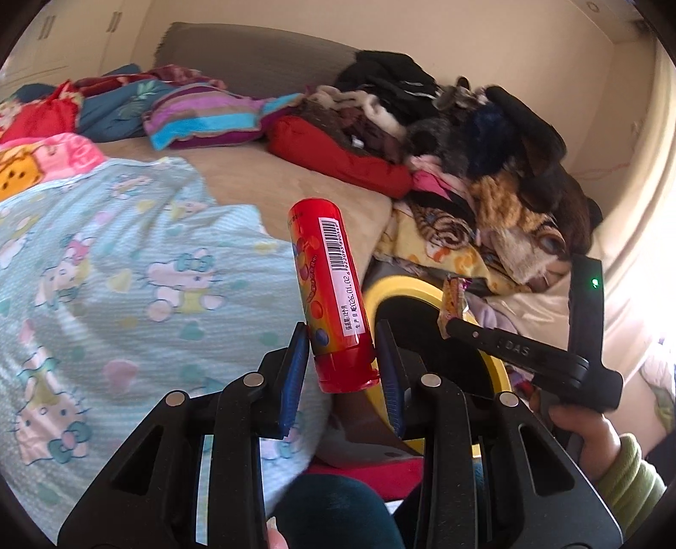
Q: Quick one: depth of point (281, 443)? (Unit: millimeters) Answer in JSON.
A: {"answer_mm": 190}
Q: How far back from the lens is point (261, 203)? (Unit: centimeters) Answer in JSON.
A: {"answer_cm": 48.6}
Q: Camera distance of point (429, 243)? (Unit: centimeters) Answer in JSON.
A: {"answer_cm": 85.7}
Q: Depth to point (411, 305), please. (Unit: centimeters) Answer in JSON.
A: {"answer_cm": 39.2}
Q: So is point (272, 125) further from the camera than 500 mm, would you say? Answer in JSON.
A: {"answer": true}
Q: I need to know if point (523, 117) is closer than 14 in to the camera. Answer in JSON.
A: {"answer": false}
